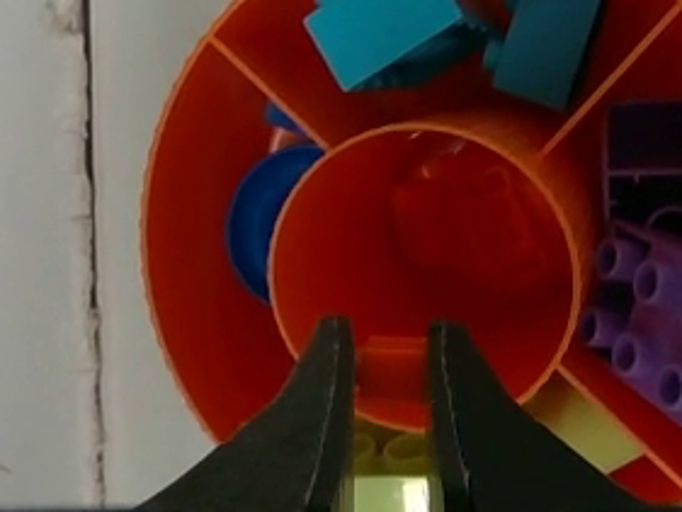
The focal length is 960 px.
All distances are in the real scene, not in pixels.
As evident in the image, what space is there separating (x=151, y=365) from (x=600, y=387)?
18.3cm

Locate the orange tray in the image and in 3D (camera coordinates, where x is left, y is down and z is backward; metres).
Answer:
[166,299], at (0.042, 0.010, -0.235)

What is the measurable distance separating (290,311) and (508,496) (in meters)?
0.122

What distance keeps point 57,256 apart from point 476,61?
17.5 centimetres

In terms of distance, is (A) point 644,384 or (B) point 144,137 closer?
(A) point 644,384

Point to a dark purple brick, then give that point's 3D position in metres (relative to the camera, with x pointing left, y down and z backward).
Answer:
(675, 154), at (-0.078, -0.024, -0.215)

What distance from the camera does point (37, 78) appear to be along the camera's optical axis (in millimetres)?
333

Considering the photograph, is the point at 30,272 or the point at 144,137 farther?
the point at 30,272

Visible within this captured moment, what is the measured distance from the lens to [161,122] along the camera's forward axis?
0.223m

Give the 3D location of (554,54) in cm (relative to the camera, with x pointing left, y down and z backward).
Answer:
(-5.2, -4.9, -22.5)

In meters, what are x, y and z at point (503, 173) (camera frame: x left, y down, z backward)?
(-0.043, -0.022, -0.250)

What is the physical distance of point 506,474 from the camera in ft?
0.282

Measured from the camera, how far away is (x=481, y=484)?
8.4cm

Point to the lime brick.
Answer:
(593, 433)

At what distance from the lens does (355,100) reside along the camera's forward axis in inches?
8.94

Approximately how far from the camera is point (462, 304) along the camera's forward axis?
257 millimetres

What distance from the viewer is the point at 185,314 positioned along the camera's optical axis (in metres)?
0.242

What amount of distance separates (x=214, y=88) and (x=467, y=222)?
7.8 centimetres

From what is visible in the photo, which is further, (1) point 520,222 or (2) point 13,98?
(2) point 13,98

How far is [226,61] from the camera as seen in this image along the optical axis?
227 millimetres
